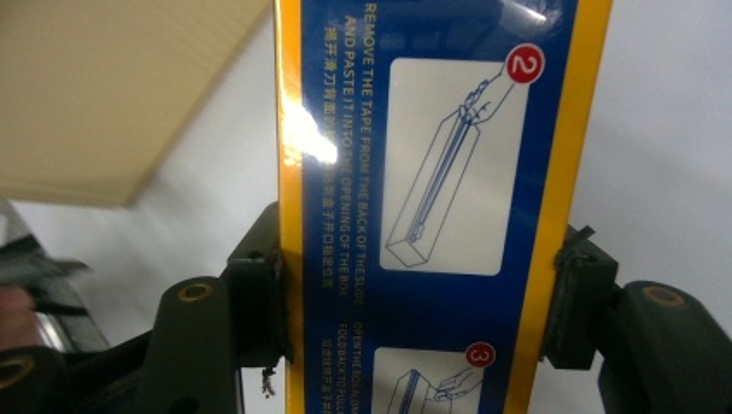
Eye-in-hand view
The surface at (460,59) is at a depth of 6.6 cm.
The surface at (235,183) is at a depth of 28.8 cm.
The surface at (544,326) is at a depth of 7.9 cm.
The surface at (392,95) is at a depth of 6.9 cm.
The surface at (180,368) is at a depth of 5.2 cm.
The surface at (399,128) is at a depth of 7.0 cm.
